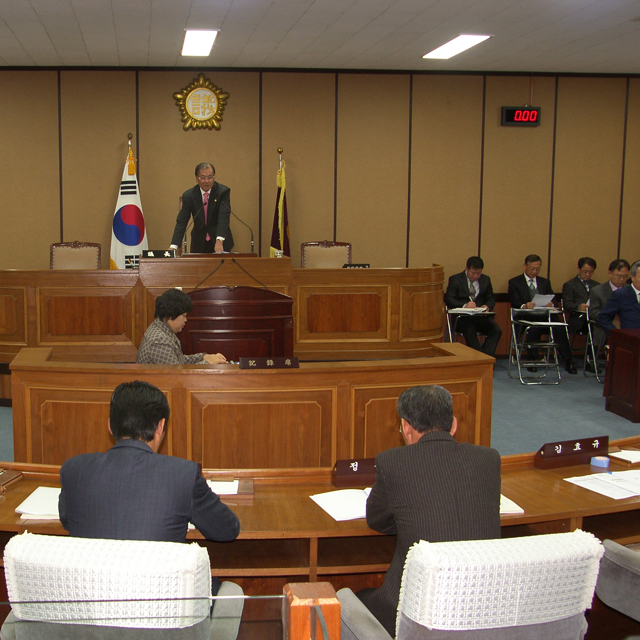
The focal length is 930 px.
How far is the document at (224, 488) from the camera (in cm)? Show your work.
Endpoints: (206, 483), (238, 483)
True size: about 11.8 cm
Size in pixels = 238 - 206 = 32 px
Distance from the camera = focal length * true size / size in pixels = 930 * 11.8 / 32 = 342.9 cm
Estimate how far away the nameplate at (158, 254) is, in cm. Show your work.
Endpoints: (141, 254), (176, 253)
True size: about 33.1 cm
Size in pixels = sqrt((176 - 141)^2 + (254 - 253)^2) = 35 px
Distance from the camera = focal length * true size / size in pixels = 930 * 33.1 / 35 = 879.5 cm
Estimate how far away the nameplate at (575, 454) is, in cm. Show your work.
Endpoints: (534, 457), (608, 448)
True size: about 30.3 cm
Size in pixels = sqrt((608 - 534)^2 + (457 - 448)^2) = 75 px
Distance from the camera = focal length * true size / size in pixels = 930 * 30.3 / 75 = 375.7 cm
